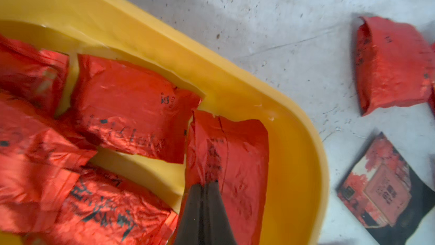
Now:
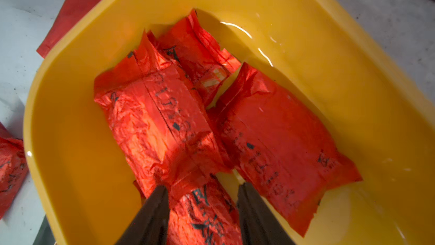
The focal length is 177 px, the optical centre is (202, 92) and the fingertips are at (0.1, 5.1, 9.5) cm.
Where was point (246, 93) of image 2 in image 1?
[86, 79]
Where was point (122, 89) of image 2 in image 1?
out of view
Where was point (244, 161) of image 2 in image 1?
[106, 136]
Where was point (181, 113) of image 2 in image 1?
[4, 128]
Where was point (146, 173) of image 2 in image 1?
out of view
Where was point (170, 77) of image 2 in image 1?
out of view
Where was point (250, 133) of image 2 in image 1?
[100, 111]
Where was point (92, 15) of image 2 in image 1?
out of view
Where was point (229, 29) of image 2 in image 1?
[52, 29]
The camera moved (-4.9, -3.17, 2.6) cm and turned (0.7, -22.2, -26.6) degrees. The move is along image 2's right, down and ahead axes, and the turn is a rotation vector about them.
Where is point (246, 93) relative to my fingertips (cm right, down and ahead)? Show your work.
Match in image 1: (86, 79)
Lens distortion: small
With the camera's turn undone = (86, 79) rotated by (-0.7, 22.2, 26.6) degrees = (180, 54)
Disparity in x = 180 - 246 = -66 px
Pixels from centre = 180 - 202 = -22 px
Depth = (focal length * move right - pixels from centre * move ahead) / disparity = (177 * (-4.9) - (-22) * 2.6) / (-66) = (-867.3 - (-57.2)) / (-66) = -810.1 / (-66) = 12.3 cm
Right of the camera = (x - centre x) * depth / focal length = (246 - 202) * 12.3 / 177 = 3.1 cm
Down from the camera = (y - centre y) * depth / focal length = (93 - 92) * 12.3 / 177 = 0.1 cm
Offset = (right, down, depth) - fingertips = (3.1, 0.1, 12.3) - (0.1, 5.1, 9.5) = (3.0, -5.0, 2.8) cm
Would closing now pinch that exact spot? no
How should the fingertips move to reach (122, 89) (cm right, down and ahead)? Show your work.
Match in image 1: out of view, so can't triangulate
Estimated depth ≈ 10.7 cm
Right of the camera = (x - centre x) * depth / focal length = (122 - 202) * 10.7 / 177 = -4.8 cm
Down from the camera = (y - centre y) * depth / focal length = (89 - 92) * 10.7 / 177 = -0.2 cm
Offset = (right, down, depth) - fingertips = (-4.8, -0.2, 10.7) - (0.1, 5.1, 9.5) = (-4.9, -5.3, 1.2) cm
Would closing now pinch that exact spot? no
